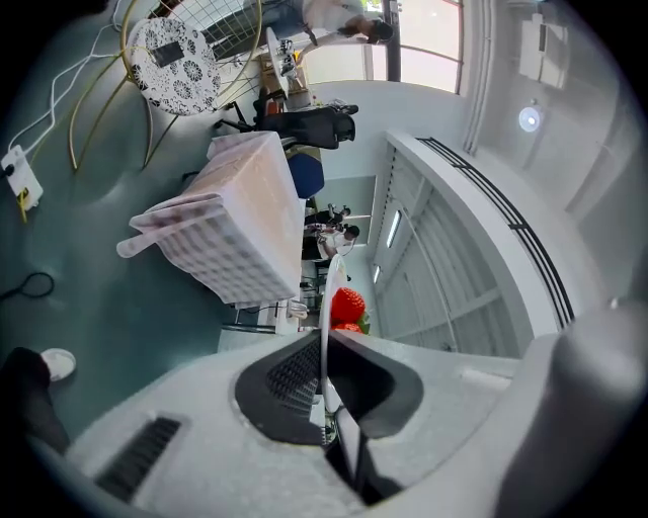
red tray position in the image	No red tray visible.
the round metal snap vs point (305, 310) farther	No round metal snap visible.
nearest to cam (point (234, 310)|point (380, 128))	Point (234, 310).
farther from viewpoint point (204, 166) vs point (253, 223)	Point (204, 166).
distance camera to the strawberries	13 centimeters.
